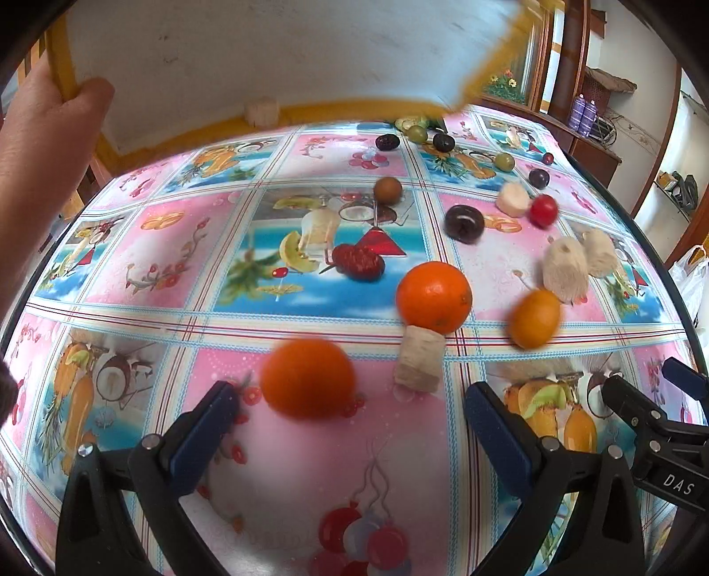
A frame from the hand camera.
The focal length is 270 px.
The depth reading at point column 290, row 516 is 81 mm.
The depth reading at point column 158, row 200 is 221 mm.
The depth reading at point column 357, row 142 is 281 mm.
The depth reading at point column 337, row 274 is 155 mm.
